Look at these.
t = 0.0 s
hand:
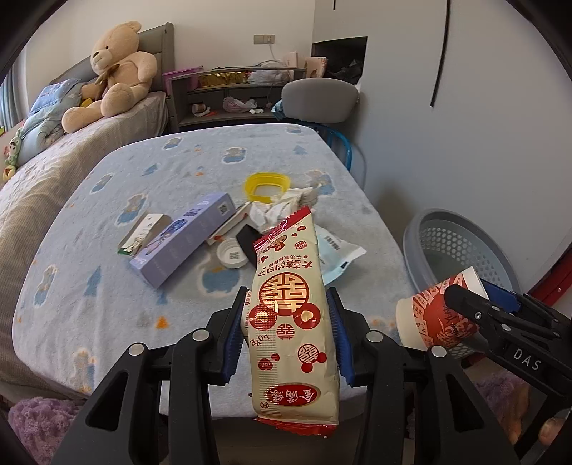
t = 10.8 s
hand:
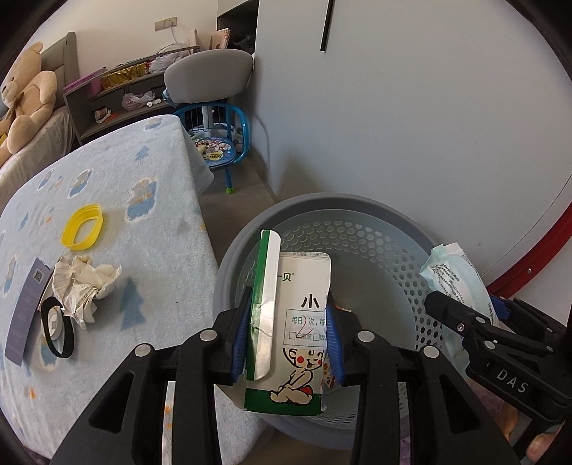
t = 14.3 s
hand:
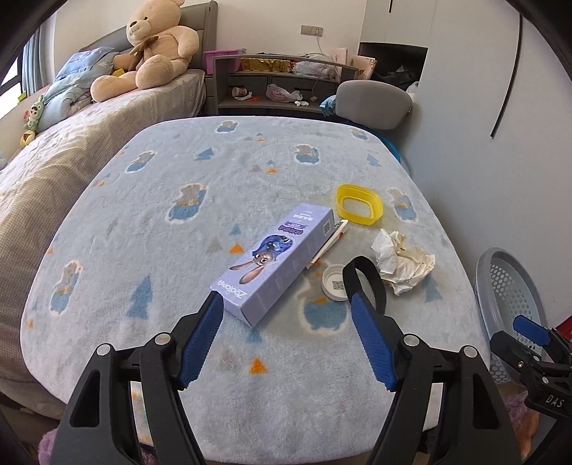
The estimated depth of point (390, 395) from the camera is 155 millimetres.
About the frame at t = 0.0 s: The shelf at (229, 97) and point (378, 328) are 1475 millimetres apart.
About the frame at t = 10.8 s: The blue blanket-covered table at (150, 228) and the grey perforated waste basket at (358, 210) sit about 254 millimetres from each other.
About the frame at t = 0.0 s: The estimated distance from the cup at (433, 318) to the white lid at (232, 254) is 224 millimetres.
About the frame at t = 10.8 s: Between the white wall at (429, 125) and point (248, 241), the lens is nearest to point (248, 241).
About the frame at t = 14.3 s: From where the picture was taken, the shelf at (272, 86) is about 1092 millimetres away.
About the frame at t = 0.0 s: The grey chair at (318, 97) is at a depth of 787 millimetres.
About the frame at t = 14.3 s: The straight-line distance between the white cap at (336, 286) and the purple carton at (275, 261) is 78 millimetres.
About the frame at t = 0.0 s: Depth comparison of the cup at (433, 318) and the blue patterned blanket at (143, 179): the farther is the blue patterned blanket.
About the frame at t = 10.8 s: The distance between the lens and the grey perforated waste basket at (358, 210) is 262 millimetres.
